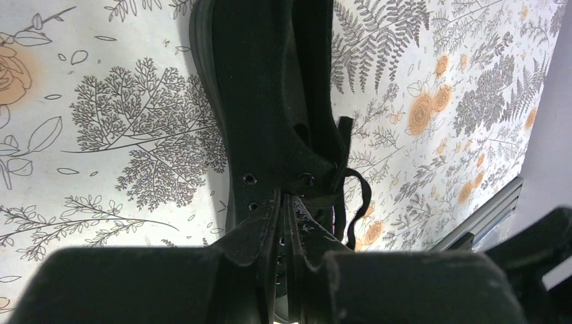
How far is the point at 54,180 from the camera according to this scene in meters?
0.145

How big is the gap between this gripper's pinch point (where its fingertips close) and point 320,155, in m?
0.033

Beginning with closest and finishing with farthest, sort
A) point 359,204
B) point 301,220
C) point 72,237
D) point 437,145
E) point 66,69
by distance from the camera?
1. point 301,220
2. point 66,69
3. point 72,237
4. point 359,204
5. point 437,145

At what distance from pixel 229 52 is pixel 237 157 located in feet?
0.177

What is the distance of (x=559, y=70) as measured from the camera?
19.70 inches

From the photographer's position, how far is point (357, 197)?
29.7 centimetres

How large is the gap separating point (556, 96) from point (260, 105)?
63.2 centimetres

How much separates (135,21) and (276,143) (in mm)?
93

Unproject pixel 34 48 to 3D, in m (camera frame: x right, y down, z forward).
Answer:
(-0.111, -0.051, 0.126)

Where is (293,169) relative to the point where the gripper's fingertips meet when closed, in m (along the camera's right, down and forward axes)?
(0.005, -0.017, 0.007)

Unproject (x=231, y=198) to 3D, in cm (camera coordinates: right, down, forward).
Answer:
(-3.8, 2.2, 19.6)

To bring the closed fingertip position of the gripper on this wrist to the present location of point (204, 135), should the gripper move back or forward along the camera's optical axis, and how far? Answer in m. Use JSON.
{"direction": "forward", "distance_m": 0.034}

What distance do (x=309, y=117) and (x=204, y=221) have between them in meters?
0.105

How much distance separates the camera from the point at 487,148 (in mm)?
453

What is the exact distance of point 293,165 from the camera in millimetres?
155

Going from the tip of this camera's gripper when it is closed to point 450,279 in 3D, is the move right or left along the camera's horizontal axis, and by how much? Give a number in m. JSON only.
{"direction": "right", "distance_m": 0.020}

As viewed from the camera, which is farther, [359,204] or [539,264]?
[359,204]

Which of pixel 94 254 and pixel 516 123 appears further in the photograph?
pixel 516 123

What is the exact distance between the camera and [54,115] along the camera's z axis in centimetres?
13.7

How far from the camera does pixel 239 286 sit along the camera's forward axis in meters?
0.047

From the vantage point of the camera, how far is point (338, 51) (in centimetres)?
22.3

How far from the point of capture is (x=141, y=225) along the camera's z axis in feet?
0.584

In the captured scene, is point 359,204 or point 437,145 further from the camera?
point 437,145

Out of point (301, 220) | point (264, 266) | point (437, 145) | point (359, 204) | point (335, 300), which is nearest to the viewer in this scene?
point (335, 300)

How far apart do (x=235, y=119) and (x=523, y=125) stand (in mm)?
585

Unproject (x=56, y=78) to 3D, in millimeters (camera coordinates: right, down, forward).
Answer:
(-107, -40, 134)

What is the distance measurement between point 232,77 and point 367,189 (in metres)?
0.201
